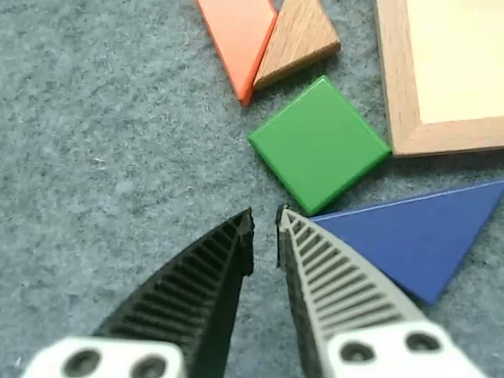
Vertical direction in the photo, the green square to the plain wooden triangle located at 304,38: up.
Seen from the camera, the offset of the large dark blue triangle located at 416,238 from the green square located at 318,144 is 30 mm right, 30 mm down and 10 mm back.
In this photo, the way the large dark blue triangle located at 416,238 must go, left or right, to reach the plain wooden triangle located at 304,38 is left.
